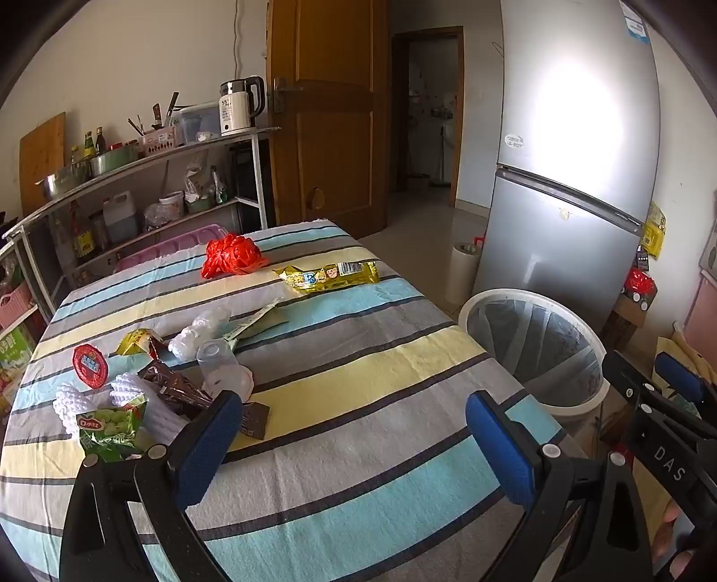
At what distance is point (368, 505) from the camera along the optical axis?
0.434ft

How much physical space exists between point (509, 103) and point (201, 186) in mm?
1258

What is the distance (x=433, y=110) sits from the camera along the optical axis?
2.73 m

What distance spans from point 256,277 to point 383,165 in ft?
4.94

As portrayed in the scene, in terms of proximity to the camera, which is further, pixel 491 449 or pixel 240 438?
pixel 240 438

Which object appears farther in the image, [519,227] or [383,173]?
[383,173]

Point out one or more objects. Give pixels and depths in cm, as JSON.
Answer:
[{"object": "striped table", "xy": [358, 358], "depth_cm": 22.9}]

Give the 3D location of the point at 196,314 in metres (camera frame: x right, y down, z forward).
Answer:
(-0.180, 0.001, 0.276)

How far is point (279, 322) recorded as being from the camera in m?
0.26

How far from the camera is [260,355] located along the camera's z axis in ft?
0.76

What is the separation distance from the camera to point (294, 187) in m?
1.22

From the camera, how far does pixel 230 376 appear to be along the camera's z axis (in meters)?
0.20

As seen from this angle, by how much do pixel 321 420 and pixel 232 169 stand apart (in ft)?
4.68

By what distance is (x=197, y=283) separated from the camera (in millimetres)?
330

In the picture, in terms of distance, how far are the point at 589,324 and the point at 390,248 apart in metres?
1.19

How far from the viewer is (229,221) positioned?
1.28 metres

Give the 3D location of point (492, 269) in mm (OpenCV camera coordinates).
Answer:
(441, -140, 798)

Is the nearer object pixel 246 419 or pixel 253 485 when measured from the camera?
pixel 253 485
